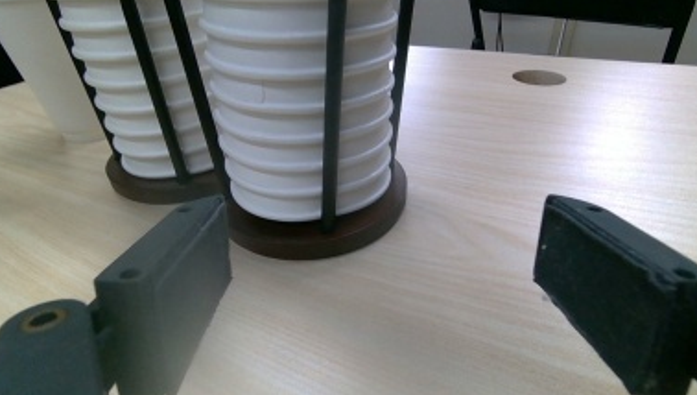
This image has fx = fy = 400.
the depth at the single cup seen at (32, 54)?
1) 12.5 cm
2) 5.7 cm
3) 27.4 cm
3)
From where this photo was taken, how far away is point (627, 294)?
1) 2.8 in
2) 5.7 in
1)
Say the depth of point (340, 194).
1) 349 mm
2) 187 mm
2)
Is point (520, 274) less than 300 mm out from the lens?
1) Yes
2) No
1)
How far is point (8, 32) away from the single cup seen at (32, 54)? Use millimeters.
17 mm
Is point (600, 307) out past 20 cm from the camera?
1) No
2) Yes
1)
